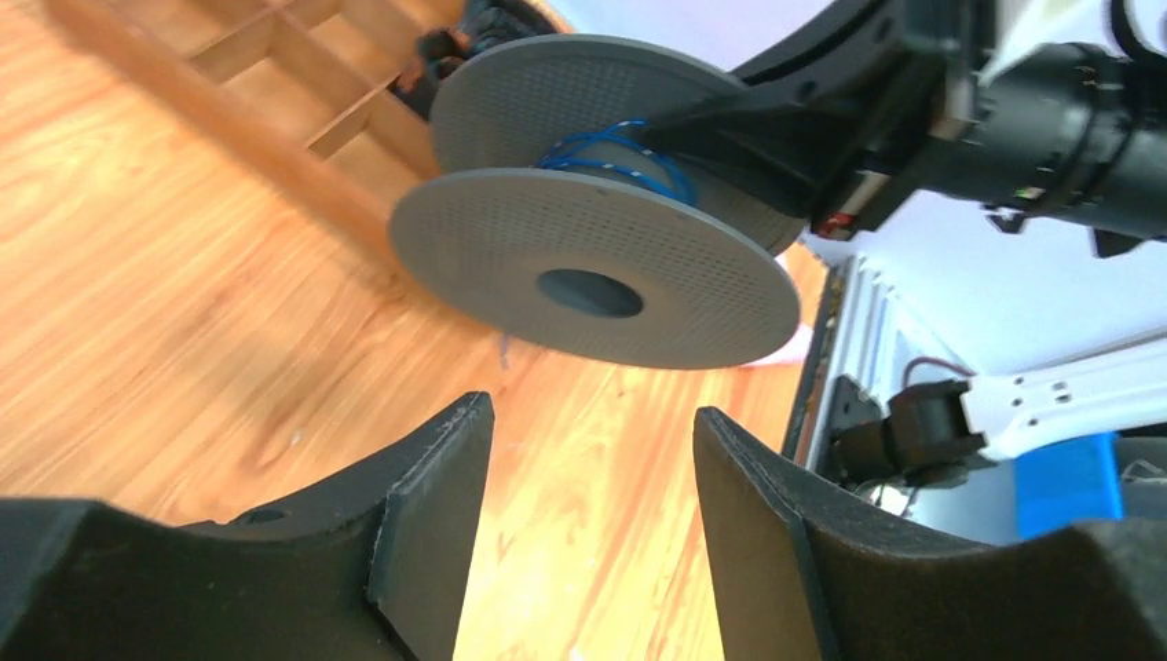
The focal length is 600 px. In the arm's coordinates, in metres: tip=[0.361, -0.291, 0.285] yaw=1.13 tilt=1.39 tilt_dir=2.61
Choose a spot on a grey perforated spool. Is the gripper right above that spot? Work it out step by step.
Grey perforated spool: pixel (581, 262)
Where the gripper would land: (382, 550)
Gap right in the picture ≈ 0.028 m
Gap up in the picture ≈ 0.095 m
Picture right, in the arm's axes = (cos(yaw), sin(yaw)) = (cos(1.13), sin(1.13)) = (0.427, 0.904)
Picture up, in the arm's axes = (-sin(yaw), cos(yaw)) = (-0.904, 0.427)
Move = gap right · picture right + gap up · picture up = 0.028 · (0.427, 0.904) + 0.095 · (-0.904, 0.427) = (-0.074, 0.066) m
Target = tip + move = (0.361, -0.291) + (-0.074, 0.066) = (0.287, -0.225) m
Length of the move = √((-0.074)² + 0.066²) = 0.099 m
Lined up (within 0.02 m)? 0.099 ≥ 0.02, so no
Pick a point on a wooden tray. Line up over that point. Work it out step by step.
Wooden tray: pixel (273, 69)
Where the gripper would land: (382, 550)
Gap right in the picture ≈ -0.146 m
Gap up in the picture ≈ 0.327 m
Picture right, in the arm's axes = (cos(yaw), sin(yaw)) = (cos(1.13), sin(1.13)) = (0.427, 0.904)
Picture up, in the arm's axes = (-sin(yaw), cos(yaw)) = (-0.904, 0.427)
Move = gap right · picture right + gap up · picture up = -0.146 · (0.427, 0.904) + 0.327 · (-0.904, 0.427) = (-0.358, 0.008) m
Target = tip + move = (0.361, -0.291) + (-0.358, 0.008) = (0.003, -0.283) m
Length of the move = √((-0.358)² + 0.008²) = 0.358 m
Lined up to begin with (within 0.02 m)? 0.358 ≥ 0.02, so no
